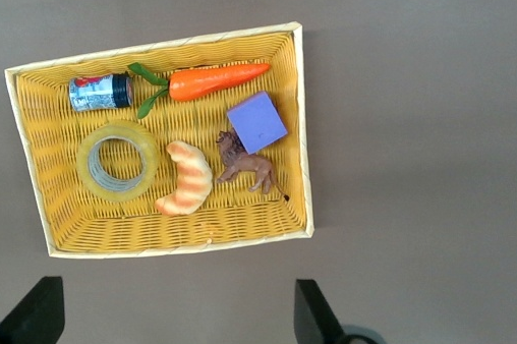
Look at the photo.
1. Suppose the picture is rotated 270 degrees counterclockwise. Is the tape then in the bottom or top half? Answer in JSON.
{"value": "top"}
2. Relative to the tape, does the gripper go toward or away from it when sliding slightly left in the camera's view? Answer in JSON.
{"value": "toward"}
